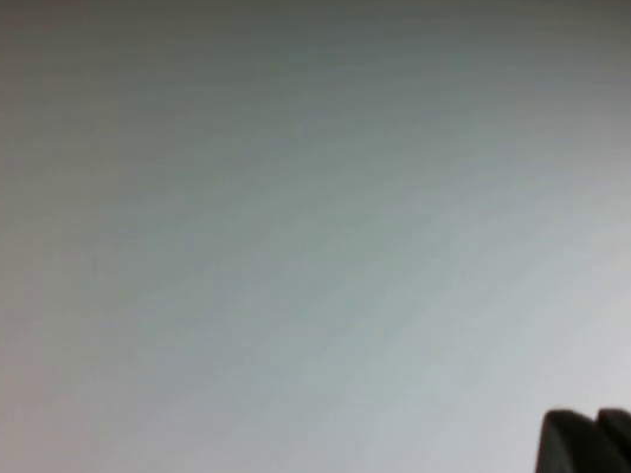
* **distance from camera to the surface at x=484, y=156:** 0.521 metres
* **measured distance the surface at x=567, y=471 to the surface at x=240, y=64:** 0.479 metres
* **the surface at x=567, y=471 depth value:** 0.093 metres
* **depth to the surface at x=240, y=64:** 0.536 metres
